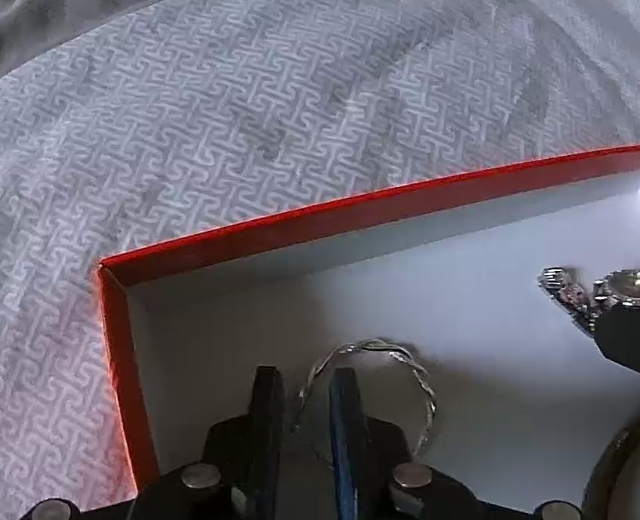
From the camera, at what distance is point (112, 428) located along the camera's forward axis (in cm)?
11.8

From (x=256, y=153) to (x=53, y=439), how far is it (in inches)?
4.30

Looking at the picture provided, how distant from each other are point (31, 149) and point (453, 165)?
0.493 feet

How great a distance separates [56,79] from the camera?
6.30 inches

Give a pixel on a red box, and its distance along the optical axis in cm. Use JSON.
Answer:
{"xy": [395, 193], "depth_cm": 11.3}

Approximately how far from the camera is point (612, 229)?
0.534 ft

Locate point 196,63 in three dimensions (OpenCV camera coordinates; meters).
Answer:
(-0.046, -0.074, 0.166)

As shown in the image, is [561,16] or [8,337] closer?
[8,337]

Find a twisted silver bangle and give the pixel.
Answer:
(422,380)

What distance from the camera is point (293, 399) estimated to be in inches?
5.01

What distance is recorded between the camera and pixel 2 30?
0.17 meters

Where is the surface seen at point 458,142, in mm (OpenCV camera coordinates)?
(50, -42, 165)

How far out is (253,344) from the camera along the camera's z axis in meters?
0.13

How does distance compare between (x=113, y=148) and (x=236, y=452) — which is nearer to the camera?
(x=236, y=452)

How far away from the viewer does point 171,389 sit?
4.83 inches

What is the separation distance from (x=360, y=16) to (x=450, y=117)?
6.0 centimetres

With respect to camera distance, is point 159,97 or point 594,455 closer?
point 594,455

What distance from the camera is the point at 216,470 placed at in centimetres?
8.0

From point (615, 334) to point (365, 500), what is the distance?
0.10m
